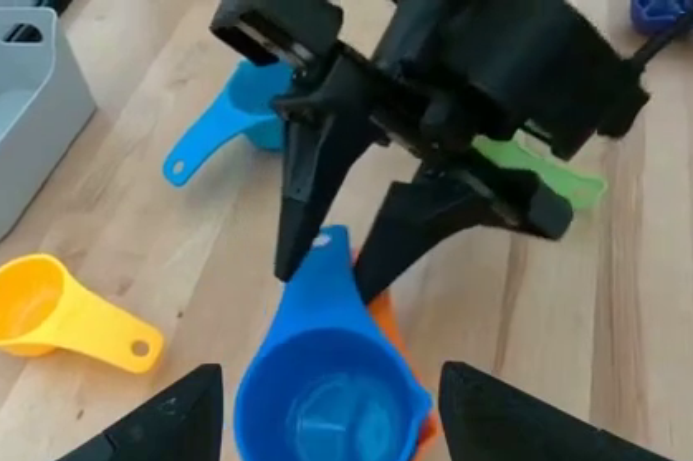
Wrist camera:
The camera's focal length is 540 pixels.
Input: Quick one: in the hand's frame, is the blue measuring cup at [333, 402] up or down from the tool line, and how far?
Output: down 7.6 cm
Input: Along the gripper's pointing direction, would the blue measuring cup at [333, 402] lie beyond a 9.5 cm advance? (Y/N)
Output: Y
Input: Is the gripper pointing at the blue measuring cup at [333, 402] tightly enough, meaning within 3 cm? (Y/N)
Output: N
